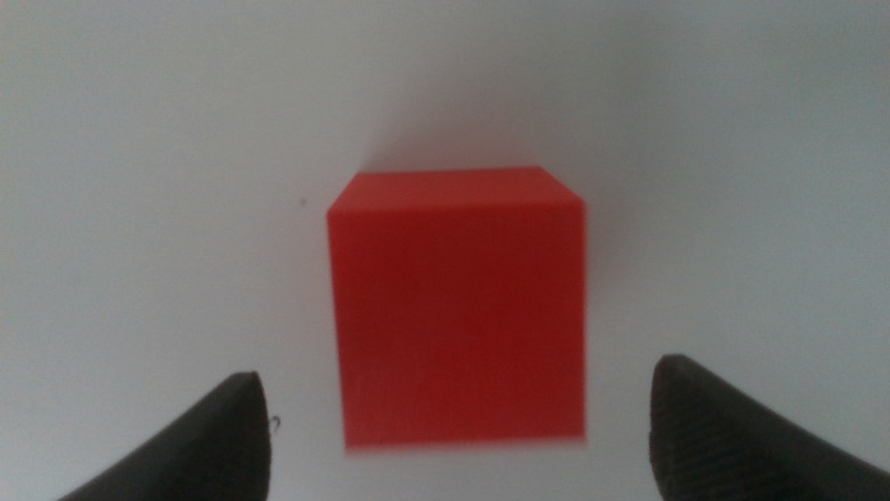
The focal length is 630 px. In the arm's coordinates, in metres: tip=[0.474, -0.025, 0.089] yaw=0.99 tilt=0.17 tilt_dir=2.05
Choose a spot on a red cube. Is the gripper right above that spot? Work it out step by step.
Red cube: pixel (459, 241)
Where the gripper would land: (461, 397)
Gap right in the picture ≈ 0.001 m
Gap up in the picture ≈ 0.032 m
Picture right, in the arm's axes = (cos(yaw), sin(yaw)) = (cos(0.99), sin(0.99)) = (0.549, 0.836)
Picture up, in the arm's axes = (-sin(yaw), cos(yaw)) = (-0.836, 0.549)
Move = gap right × picture right + gap up × picture up = 0.001 × (0.549, 0.836) + 0.032 × (-0.836, 0.549) = (-0.026, 0.018) m
New position = tip + move = (0.474, -0.025) + (-0.026, 0.018) = (0.448, -0.007) m
Length of the move = √((-0.026)² + 0.018²) = 0.032 m
Lined up (within 0.02 m)? 0.032 ≥ 0.02, so no
